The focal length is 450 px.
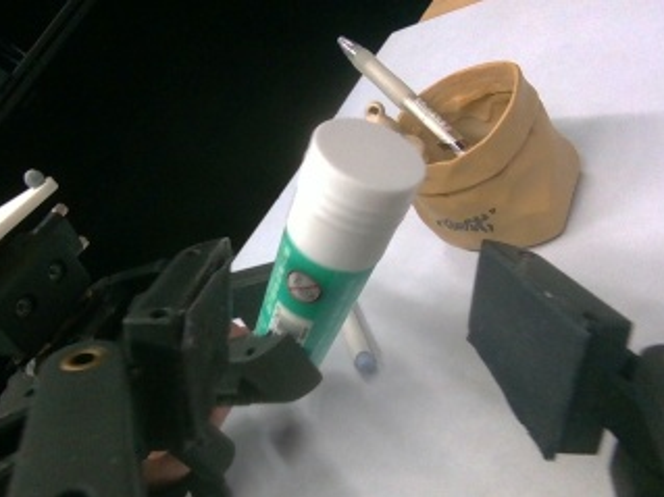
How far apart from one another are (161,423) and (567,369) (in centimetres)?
6.4

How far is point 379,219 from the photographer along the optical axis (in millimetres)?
95

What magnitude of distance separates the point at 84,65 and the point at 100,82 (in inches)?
1.13

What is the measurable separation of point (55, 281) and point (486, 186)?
19.0 cm

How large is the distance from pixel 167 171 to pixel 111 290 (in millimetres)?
532

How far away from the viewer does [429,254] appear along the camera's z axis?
0.295 metres

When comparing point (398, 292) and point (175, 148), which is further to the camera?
point (175, 148)

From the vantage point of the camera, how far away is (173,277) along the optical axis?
79 millimetres

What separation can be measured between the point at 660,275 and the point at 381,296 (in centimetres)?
15.4

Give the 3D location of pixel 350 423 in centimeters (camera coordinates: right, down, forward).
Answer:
(1.1, 10.1, 26.2)

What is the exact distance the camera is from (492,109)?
0.249 meters

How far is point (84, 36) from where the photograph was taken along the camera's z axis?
0.600 metres

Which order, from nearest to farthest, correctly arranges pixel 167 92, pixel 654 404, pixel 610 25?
pixel 654 404, pixel 610 25, pixel 167 92

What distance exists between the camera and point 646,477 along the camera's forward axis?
0.210 ft

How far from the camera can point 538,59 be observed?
0.329m

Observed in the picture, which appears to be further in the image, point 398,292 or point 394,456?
point 398,292

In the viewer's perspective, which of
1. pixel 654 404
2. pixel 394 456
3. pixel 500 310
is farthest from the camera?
pixel 394 456

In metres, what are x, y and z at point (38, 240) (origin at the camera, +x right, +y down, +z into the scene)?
(-0.113, -0.003, 0.168)

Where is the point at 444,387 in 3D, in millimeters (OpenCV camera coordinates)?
(57, 71, 234)

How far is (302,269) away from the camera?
108mm

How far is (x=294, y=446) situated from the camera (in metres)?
0.284

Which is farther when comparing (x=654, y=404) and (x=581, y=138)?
(x=581, y=138)

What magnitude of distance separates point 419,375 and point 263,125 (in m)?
0.582
